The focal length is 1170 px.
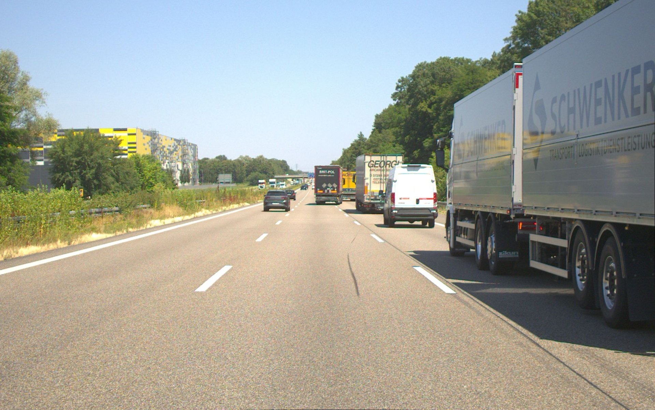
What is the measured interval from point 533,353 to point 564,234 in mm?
5782

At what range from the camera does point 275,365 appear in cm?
1022

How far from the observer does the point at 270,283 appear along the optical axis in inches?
753

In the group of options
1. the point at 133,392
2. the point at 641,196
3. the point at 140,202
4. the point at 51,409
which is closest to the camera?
the point at 51,409

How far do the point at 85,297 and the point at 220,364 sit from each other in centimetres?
670

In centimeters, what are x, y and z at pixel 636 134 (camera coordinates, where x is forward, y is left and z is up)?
(1212, -322, 69)

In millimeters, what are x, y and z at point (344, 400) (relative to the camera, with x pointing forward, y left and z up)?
(8546, -139, -1447)

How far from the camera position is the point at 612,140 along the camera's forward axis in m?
13.1

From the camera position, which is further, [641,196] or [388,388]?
[641,196]

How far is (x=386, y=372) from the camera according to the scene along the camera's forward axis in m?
9.90

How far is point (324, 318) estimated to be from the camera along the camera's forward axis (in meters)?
13.9

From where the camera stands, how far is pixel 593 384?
931 cm

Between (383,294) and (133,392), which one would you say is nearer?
(133,392)

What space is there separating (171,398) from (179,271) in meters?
13.1

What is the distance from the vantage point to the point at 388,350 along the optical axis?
1122cm

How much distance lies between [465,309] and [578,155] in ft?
7.95

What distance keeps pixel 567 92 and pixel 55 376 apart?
28.1 feet

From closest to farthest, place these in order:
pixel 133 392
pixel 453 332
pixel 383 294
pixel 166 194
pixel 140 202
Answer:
1. pixel 133 392
2. pixel 453 332
3. pixel 383 294
4. pixel 140 202
5. pixel 166 194

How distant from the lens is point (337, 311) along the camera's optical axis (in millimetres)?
14758

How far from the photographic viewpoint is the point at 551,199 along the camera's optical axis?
16.4 metres

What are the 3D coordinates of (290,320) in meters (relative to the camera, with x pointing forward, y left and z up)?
(13.77, 0.41, -1.40)

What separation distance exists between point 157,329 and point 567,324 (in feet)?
15.4

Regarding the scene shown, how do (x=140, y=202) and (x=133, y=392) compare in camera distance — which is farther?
(x=140, y=202)
